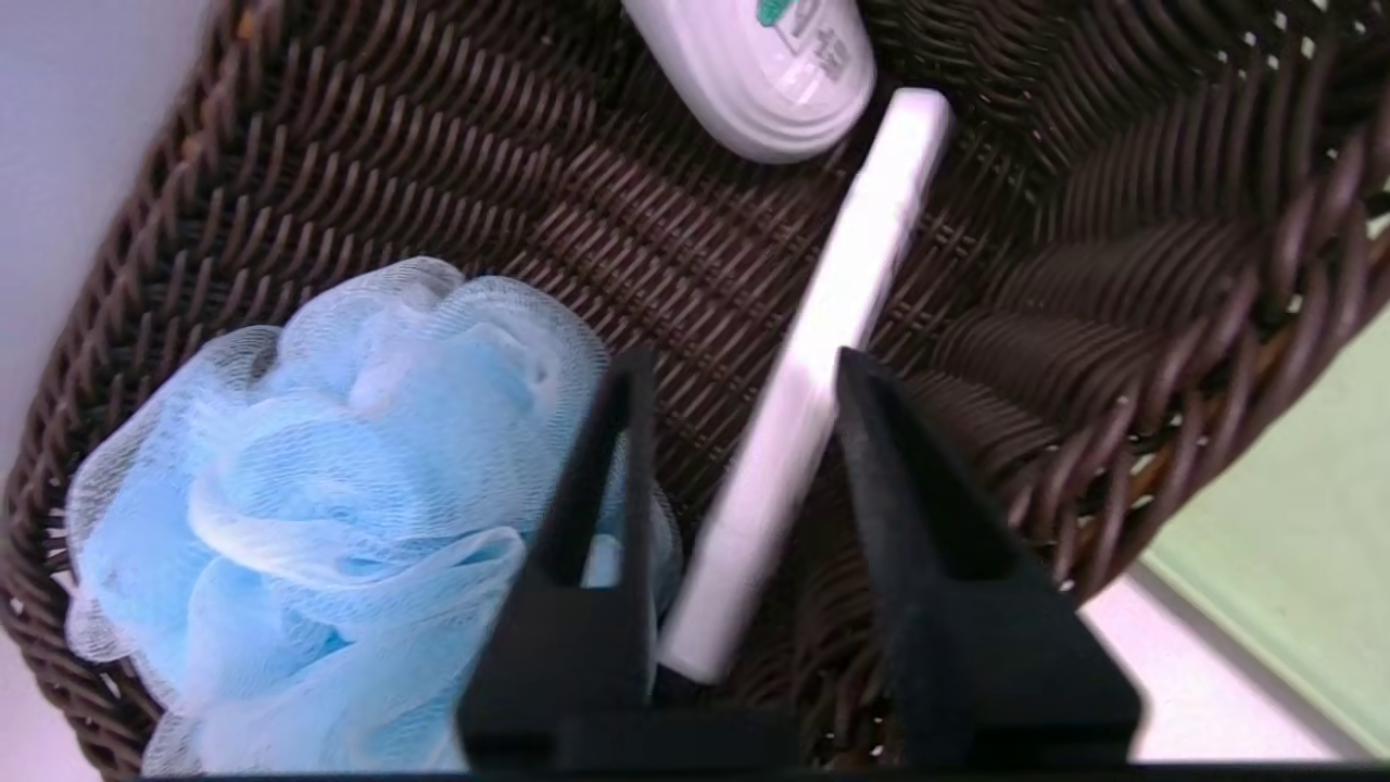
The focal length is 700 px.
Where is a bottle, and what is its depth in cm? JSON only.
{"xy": [760, 65], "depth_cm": 15.7}
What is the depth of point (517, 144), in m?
0.22
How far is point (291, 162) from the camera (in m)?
0.17
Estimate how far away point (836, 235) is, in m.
0.18
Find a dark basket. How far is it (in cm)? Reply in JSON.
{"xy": [1140, 327], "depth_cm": 11.3}
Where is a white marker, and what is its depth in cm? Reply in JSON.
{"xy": [814, 358], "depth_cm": 17.0}
